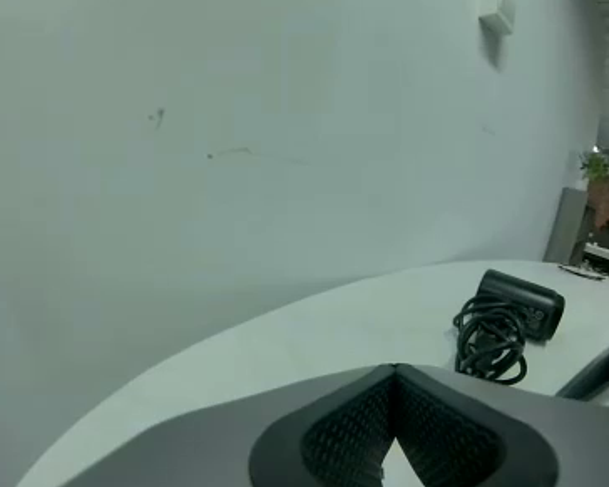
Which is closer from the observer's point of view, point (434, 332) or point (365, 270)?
point (434, 332)

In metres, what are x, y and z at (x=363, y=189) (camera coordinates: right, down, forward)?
(0.085, -0.080, 0.363)

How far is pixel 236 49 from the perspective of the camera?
0.243m

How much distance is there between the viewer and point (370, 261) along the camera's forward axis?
415 mm

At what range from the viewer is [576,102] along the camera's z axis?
2.084 feet

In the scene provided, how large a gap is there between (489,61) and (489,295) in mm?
506

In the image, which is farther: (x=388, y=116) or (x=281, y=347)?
(x=388, y=116)

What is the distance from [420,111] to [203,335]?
46.2 cm

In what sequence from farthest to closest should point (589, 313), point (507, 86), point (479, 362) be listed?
point (507, 86)
point (589, 313)
point (479, 362)

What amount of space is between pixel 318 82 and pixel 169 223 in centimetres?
23.4

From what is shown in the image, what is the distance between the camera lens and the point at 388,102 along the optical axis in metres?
0.329

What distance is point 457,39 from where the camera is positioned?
326 millimetres

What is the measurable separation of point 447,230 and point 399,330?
1.011ft

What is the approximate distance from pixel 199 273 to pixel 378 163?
0.283m

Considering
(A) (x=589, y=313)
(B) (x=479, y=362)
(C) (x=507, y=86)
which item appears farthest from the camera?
(C) (x=507, y=86)

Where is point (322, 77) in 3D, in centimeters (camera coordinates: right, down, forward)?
(1.1, -20.4, 28.5)

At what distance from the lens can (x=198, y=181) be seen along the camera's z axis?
0.908 ft

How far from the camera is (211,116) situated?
0.260 meters

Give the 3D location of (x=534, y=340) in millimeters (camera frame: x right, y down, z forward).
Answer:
(291, 135, 227)

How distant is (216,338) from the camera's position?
27.4 cm

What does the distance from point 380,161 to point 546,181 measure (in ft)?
2.860

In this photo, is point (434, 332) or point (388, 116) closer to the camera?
point (434, 332)

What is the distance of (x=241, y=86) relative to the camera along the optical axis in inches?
10.20
